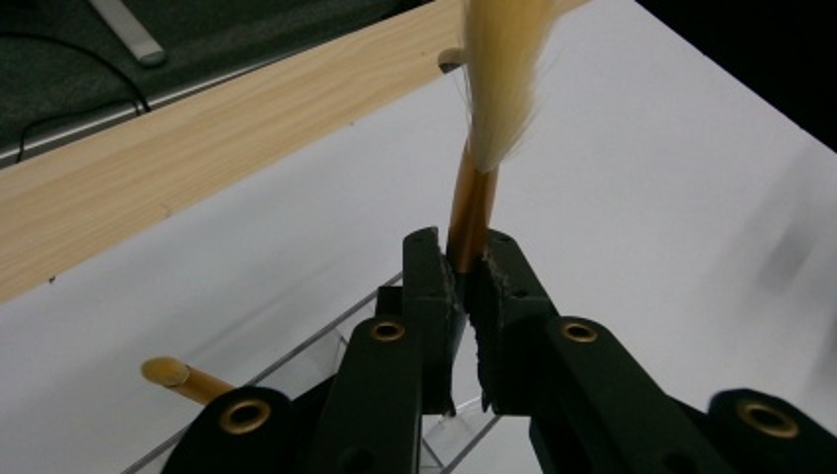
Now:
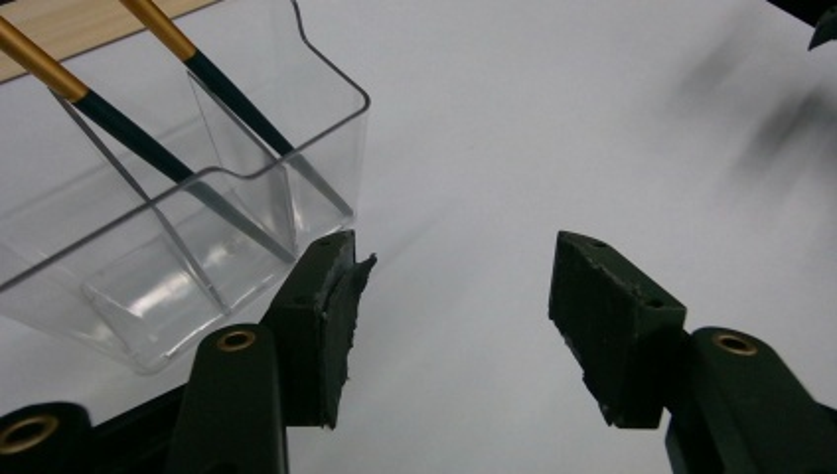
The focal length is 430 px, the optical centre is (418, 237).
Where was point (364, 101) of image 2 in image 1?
hidden
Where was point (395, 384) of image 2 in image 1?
out of view
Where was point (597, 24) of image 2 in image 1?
[675, 176]
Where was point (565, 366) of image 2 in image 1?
out of view
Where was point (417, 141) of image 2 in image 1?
hidden
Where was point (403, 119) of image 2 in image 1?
hidden
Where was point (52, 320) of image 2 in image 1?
out of view
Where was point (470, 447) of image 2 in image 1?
out of view
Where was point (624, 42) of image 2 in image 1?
[701, 197]
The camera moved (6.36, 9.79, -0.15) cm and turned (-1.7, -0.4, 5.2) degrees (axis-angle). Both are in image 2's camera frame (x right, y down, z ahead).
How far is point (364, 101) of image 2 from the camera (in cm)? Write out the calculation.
Same point in image 1: hidden, so can't triangulate
Depth ≈ 16.4 cm
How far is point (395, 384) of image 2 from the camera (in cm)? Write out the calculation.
Same point in image 1: out of view, so can't triangulate
Depth ≈ 20.1 cm
